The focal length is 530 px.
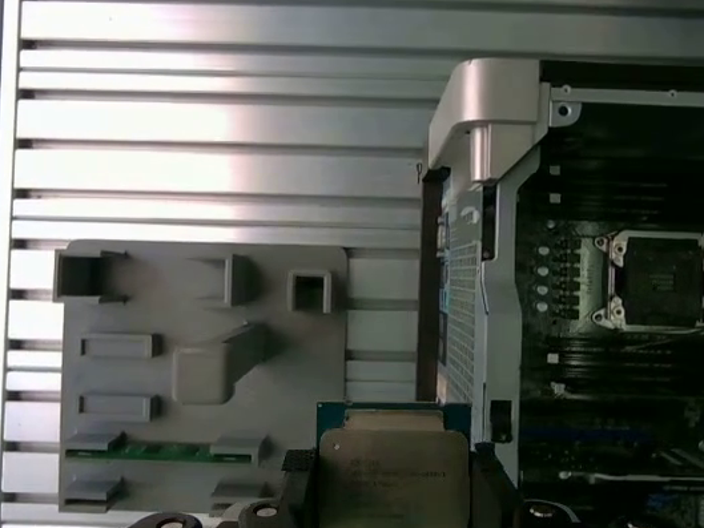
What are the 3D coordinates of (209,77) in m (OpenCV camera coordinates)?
(-0.113, -0.148, 0.420)

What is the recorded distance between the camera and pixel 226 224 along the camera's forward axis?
41.6cm

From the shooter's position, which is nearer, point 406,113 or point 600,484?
point 600,484

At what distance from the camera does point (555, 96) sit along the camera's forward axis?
243 mm

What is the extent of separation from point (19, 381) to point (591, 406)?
44.0cm

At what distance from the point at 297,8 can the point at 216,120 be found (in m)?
0.110

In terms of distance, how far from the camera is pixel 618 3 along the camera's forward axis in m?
0.415

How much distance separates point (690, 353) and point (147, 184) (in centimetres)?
43.3

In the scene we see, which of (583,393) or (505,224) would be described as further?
(583,393)

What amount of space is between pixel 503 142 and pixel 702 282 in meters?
0.245

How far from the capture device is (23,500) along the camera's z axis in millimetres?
416

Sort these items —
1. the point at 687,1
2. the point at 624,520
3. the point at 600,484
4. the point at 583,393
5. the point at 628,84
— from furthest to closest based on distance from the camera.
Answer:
the point at 687,1, the point at 583,393, the point at 600,484, the point at 628,84, the point at 624,520

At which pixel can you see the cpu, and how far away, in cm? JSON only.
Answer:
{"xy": [393, 472], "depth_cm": 14.9}

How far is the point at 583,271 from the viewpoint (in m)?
0.386

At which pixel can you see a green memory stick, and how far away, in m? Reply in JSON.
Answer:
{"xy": [152, 447], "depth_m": 0.397}

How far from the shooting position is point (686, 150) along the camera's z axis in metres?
0.366

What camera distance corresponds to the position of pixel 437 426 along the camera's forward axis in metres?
0.153

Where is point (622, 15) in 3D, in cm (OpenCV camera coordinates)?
(21.6, -19.9, 41.5)

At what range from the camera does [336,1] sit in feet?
1.375
